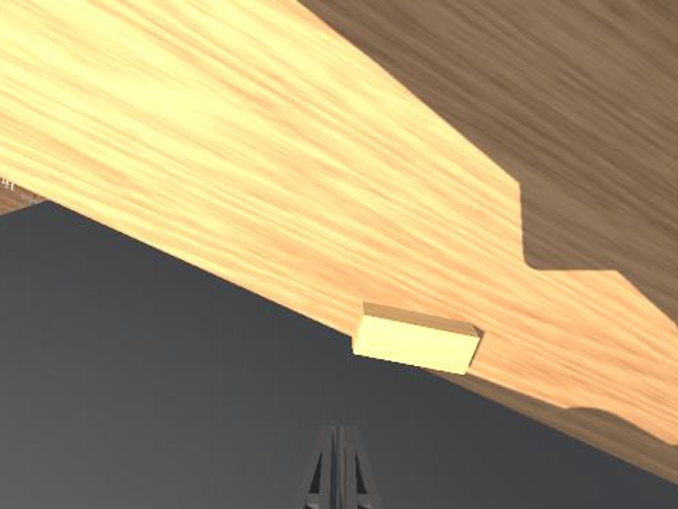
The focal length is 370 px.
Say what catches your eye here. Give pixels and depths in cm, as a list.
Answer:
- block (414, 338): 17.1 cm

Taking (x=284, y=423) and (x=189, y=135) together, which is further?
(x=284, y=423)

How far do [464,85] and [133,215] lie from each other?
5.87 inches

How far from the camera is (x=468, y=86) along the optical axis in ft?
0.469

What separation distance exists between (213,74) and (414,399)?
677 mm

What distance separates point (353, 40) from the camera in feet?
0.453

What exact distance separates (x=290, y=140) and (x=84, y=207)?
0.096 meters

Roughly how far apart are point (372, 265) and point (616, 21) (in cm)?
13.0

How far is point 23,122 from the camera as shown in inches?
5.98

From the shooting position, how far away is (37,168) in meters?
0.159

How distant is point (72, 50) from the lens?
142mm

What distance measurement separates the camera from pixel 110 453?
1.224 ft

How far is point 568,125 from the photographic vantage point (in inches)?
5.79

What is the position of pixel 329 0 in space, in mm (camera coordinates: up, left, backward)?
(91, 3, -134)

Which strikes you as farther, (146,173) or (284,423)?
(284,423)

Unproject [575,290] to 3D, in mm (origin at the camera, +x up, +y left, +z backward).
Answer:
(-17, -113, -174)

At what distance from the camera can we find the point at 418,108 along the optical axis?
0.146m
